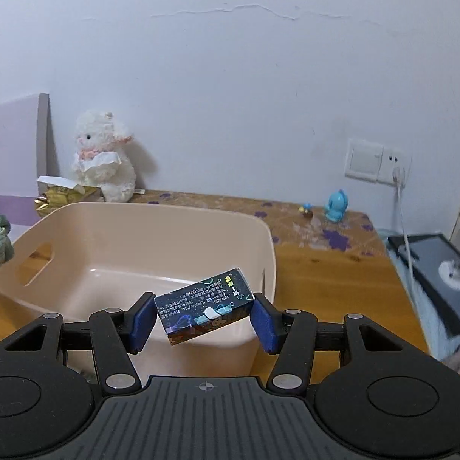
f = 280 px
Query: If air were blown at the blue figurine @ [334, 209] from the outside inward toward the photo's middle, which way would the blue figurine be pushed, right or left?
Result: left
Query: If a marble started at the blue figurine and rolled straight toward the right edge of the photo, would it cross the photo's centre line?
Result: no
